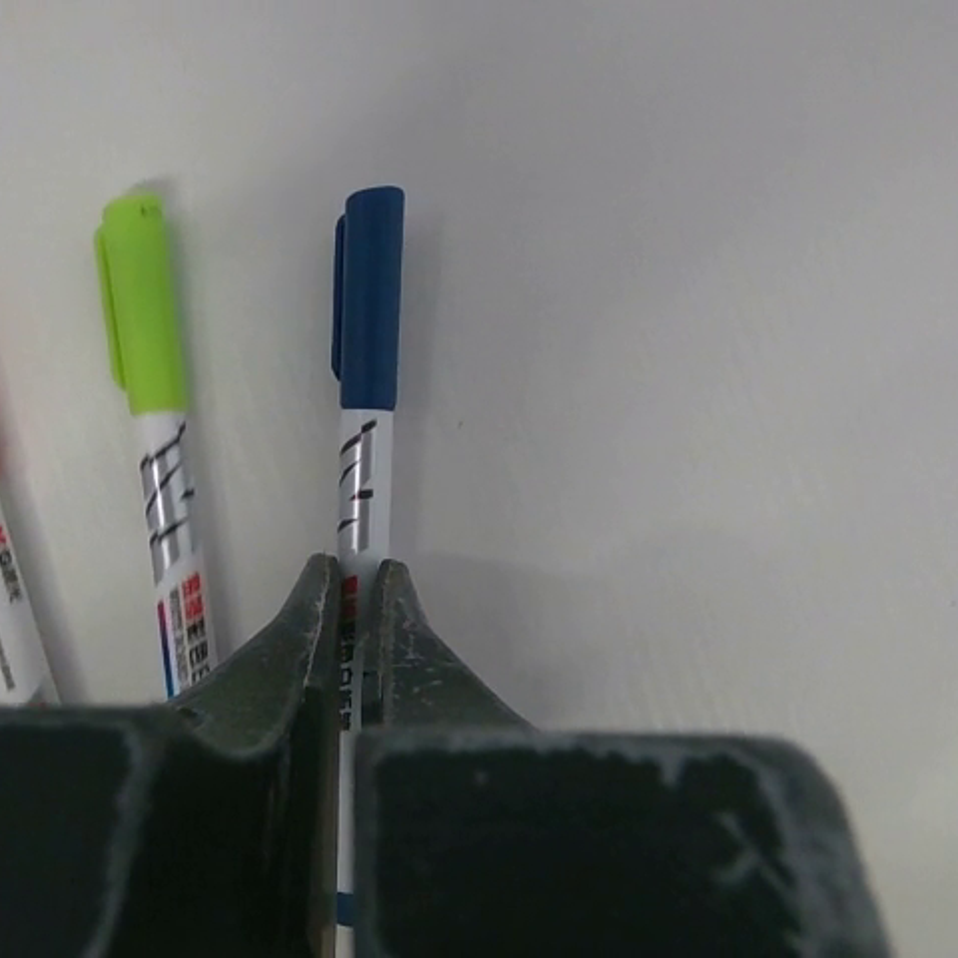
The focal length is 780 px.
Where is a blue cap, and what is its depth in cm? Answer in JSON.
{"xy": [368, 234], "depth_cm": 14.5}
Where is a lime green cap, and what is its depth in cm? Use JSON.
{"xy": [132, 248], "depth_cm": 14.8}
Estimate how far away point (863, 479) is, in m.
0.160
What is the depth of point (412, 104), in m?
0.159
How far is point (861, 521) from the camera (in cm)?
16.0
